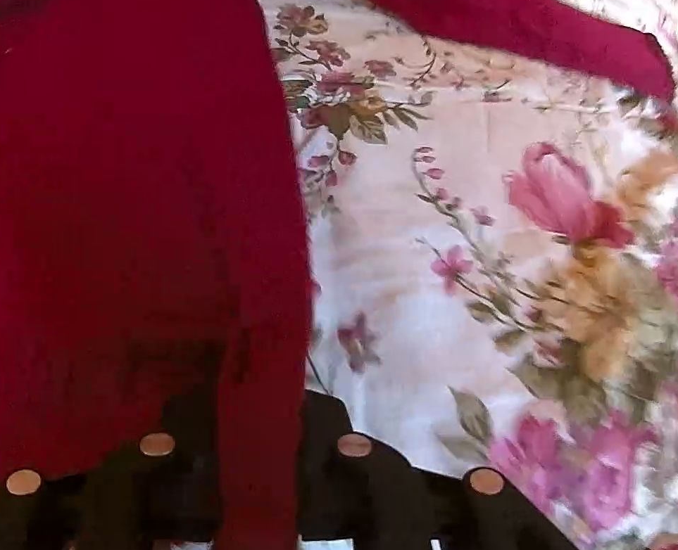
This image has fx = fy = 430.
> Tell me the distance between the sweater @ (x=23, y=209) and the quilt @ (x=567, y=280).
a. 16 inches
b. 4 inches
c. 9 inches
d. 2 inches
c
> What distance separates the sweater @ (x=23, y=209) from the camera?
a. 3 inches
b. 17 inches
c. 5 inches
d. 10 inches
c
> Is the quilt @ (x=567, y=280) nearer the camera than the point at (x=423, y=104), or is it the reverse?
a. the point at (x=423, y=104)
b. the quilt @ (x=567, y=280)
b
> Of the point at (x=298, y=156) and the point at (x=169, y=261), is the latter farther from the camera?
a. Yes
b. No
b
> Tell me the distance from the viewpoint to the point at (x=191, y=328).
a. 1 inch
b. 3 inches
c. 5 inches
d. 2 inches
c
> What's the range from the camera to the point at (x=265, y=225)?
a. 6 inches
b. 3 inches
a
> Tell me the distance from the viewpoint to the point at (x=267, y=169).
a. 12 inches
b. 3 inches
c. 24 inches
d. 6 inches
d
